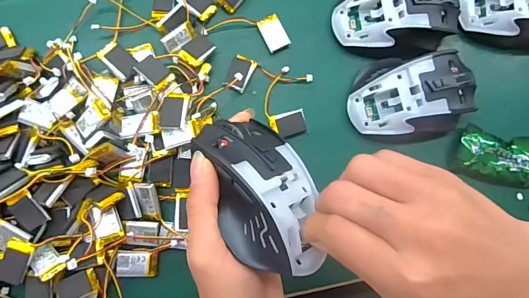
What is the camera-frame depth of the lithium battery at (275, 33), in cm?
36.2
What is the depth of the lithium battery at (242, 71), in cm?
35.5
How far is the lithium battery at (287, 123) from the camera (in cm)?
35.2
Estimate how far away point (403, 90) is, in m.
0.330
